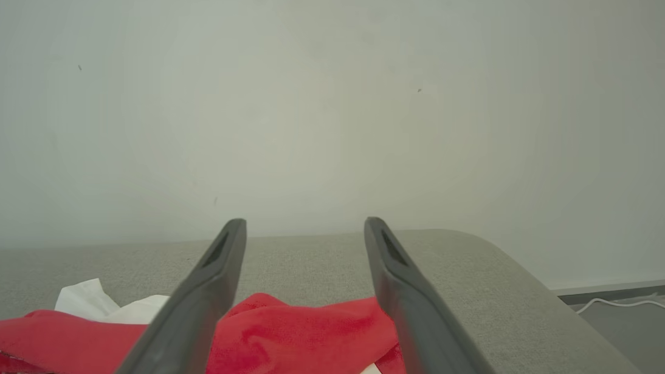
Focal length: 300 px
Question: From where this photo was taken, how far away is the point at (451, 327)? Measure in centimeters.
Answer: 6.6

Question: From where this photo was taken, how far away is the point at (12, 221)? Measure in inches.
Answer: 19.2

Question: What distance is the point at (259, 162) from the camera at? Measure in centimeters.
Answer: 51.5

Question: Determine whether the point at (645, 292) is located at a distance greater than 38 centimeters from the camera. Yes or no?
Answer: yes

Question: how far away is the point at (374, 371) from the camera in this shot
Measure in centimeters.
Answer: 21.8

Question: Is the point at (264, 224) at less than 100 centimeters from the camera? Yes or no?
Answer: yes

